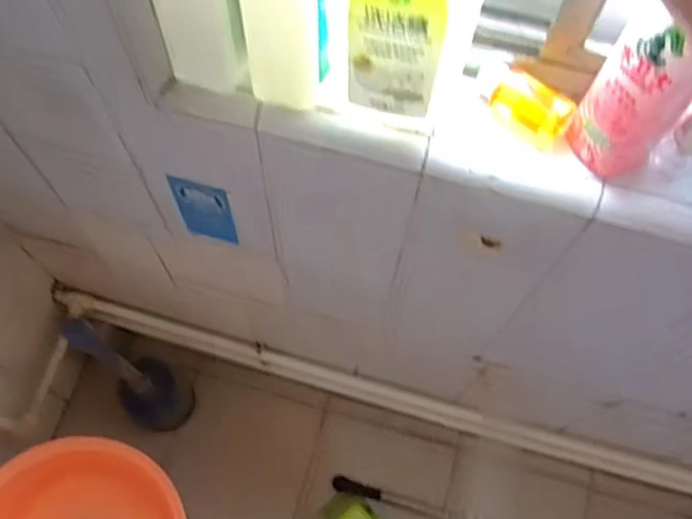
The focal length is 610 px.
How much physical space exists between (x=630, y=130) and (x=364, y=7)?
227 mm

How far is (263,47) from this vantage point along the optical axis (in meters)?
0.491

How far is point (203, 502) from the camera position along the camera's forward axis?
120.1cm

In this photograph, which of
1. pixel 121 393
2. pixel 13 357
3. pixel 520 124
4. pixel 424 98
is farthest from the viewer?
pixel 121 393

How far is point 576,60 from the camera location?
53.1cm

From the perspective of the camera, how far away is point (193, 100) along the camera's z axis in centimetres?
57.2

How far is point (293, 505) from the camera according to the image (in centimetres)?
123.9

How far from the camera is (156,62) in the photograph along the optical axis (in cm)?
53.2

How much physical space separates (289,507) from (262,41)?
1.019 metres

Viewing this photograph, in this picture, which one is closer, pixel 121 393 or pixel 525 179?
pixel 525 179

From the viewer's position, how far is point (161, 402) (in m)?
1.204

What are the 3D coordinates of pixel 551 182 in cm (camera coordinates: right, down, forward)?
(17.7, -6.4, 52.9)

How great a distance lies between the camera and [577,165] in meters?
0.531

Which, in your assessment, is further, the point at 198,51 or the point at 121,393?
the point at 121,393

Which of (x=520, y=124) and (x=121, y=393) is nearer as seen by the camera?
(x=520, y=124)

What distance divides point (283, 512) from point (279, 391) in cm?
25.3

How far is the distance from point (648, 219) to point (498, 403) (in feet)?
2.220

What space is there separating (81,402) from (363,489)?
63.0 centimetres

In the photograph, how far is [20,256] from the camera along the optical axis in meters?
1.031

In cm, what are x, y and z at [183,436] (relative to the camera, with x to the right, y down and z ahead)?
(-33.8, 37.0, 123.6)

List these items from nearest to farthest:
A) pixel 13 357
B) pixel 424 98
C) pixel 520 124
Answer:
1. pixel 424 98
2. pixel 520 124
3. pixel 13 357

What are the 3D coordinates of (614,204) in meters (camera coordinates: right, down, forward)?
(0.234, -0.046, 0.534)

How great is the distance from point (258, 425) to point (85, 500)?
0.399m
